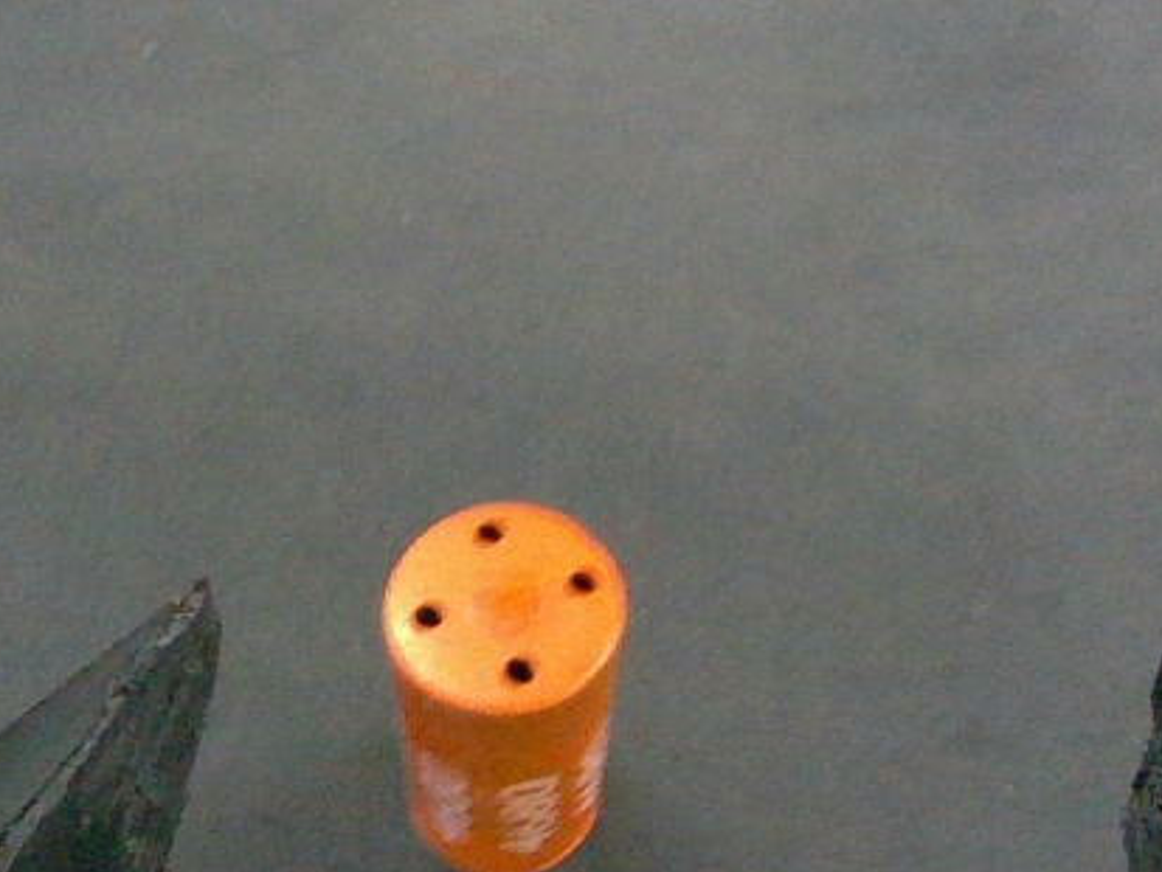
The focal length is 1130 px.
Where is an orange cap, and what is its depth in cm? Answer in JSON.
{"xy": [502, 611], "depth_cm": 20.8}
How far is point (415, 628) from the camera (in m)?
0.205
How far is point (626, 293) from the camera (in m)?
0.402
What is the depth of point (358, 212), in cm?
43.3
